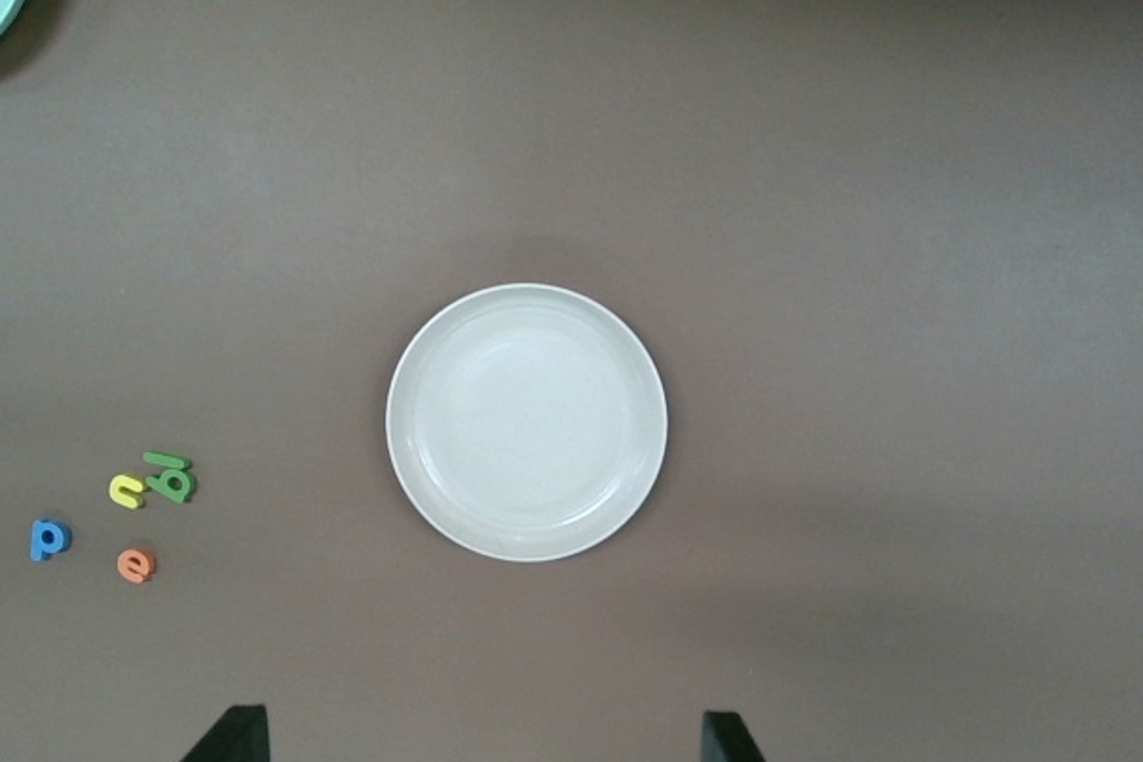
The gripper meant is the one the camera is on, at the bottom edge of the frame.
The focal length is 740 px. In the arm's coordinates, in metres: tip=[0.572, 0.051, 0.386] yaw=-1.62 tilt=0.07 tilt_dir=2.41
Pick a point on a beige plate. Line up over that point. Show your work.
Beige plate: pixel (526, 420)
Going straight down, the gripper lands at: (543, 451)
Offset right in the picture ≈ -0.012 m
Offset up in the picture ≈ 0.022 m
Picture right, in the arm's axes = (cos(yaw), sin(yaw)) = (cos(-1.62), sin(-1.62)) = (-0.049, -0.999)
Picture up, in the arm's axes = (-sin(yaw), cos(yaw)) = (0.999, -0.049)
Move = offset right × picture right + offset up × picture up = -0.012 × (-0.049, -0.999) + 0.022 × (0.999, -0.049) = (0.023, 0.011) m
New position = tip + move = (0.572, 0.051) + (0.023, 0.011) = (0.595, 0.062) m
Distance to move = √(0.023² + 0.011²) = 0.025 m
Already lined up (within 0.02 m)? 0.025 ≥ 0.02, so no
